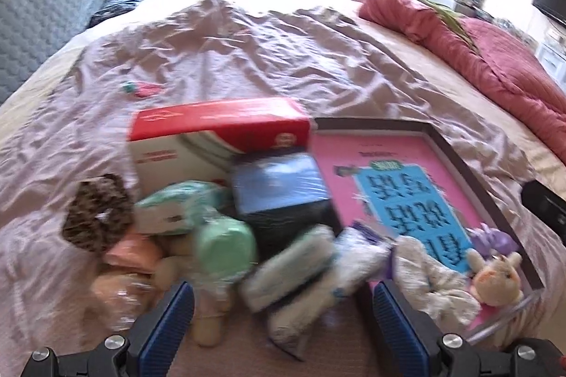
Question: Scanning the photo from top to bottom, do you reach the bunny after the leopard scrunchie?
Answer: yes

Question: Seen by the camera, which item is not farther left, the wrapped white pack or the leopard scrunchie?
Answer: the wrapped white pack

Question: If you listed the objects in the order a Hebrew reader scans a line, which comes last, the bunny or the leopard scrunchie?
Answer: the leopard scrunchie

